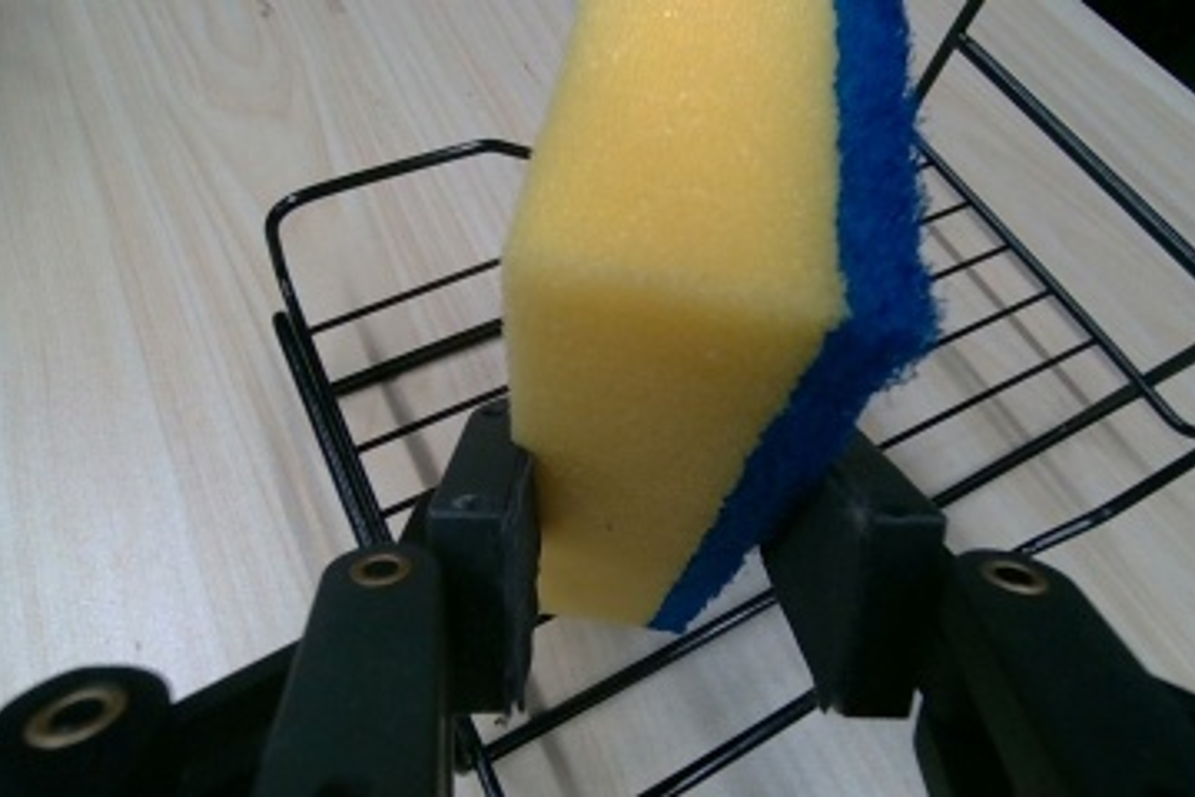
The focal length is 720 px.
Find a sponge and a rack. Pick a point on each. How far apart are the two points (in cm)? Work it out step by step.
Sponge: at (718, 307), depth ≈ 6.0 cm
Rack: at (353, 373), depth ≈ 21.1 cm
Gap in the image plane ≈ 7.8 cm
Depth gap = 21.1 − 6.0 = 15.1 cm
Straight-line distance = √(gap in the image plane² + depth gap²) = √(7.8² + 15.1²) = 17.0 cm
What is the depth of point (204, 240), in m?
0.230
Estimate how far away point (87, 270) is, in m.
0.222
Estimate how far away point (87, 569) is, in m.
0.180
